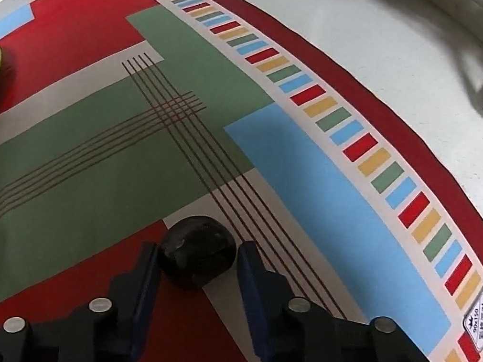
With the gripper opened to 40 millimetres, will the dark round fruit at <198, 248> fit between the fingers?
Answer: Yes
